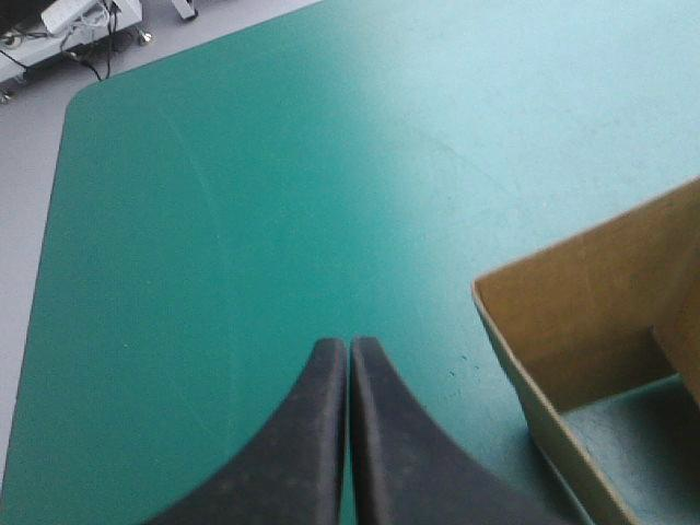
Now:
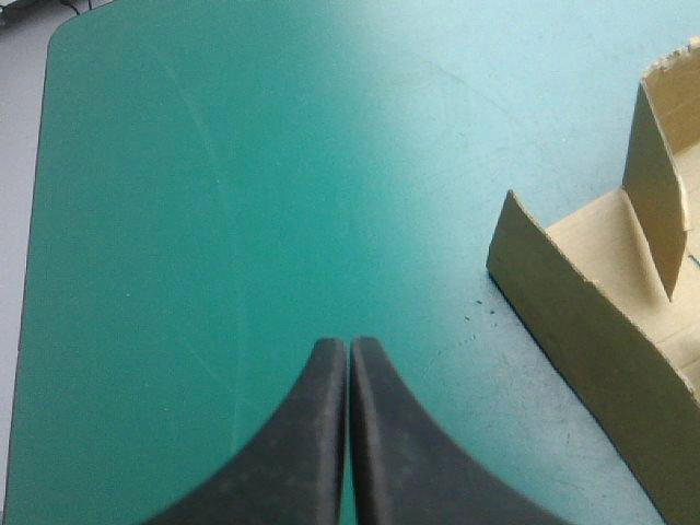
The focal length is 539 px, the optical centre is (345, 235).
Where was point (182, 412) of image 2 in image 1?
[170, 465]
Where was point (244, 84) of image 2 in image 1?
[247, 148]
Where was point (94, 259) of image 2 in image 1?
[95, 311]
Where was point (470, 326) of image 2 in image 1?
[456, 381]
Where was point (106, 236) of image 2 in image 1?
[108, 289]
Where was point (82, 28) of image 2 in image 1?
[99, 96]
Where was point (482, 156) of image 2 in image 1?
[468, 218]
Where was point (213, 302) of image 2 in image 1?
[207, 354]
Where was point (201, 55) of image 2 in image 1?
[209, 121]
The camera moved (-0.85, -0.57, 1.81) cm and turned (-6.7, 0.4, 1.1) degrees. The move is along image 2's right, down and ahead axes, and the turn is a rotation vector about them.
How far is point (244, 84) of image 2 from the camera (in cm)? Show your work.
Match in image 1: (247, 148)
Lens distortion: small
Corrected for the turn = (247, 148) rotated by (6.7, -0.4, -1.1) degrees = (238, 84)
Shift in x = 238 - 244 = -6 px, too small to triangulate
Depth by eye ≈ 49.0 cm
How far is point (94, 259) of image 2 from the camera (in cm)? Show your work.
Match in image 1: (95, 311)
Lens distortion: small
Corrected for the turn = (95, 311) rotated by (6.7, -0.4, -1.1) degrees = (94, 252)
Shift in y = 252 - 259 = -7 px, too small to triangulate
Depth by eye ≈ 46.3 cm
